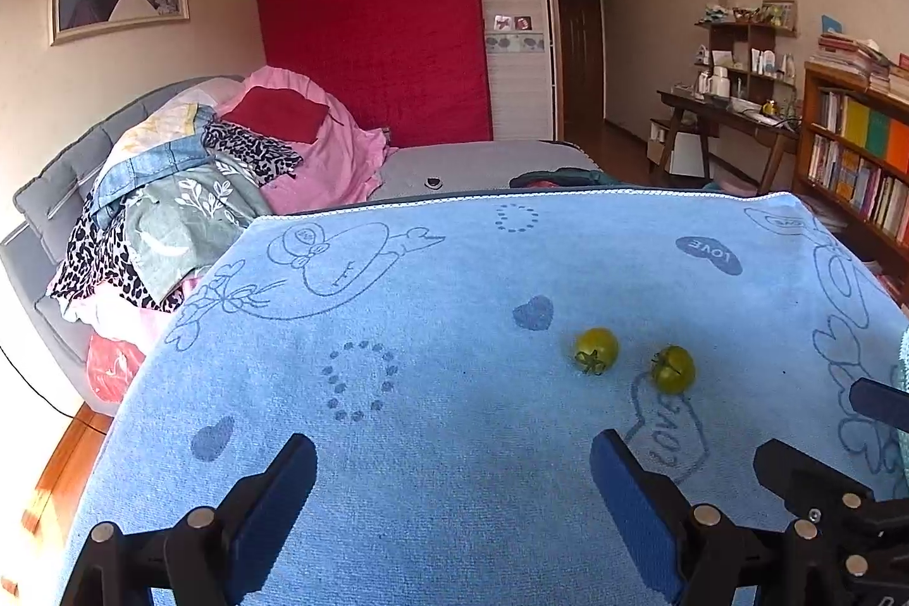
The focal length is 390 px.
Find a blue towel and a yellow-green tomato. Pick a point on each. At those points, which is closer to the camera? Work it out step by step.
Blue towel: pixel (455, 575), depth ≈ 15.2 cm
Yellow-green tomato: pixel (596, 350), depth ≈ 22.5 cm
Compare the depths: 15.2 < 22.5
Closer to the camera: blue towel
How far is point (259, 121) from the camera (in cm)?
131.4
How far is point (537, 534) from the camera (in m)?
0.165
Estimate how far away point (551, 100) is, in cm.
288.7
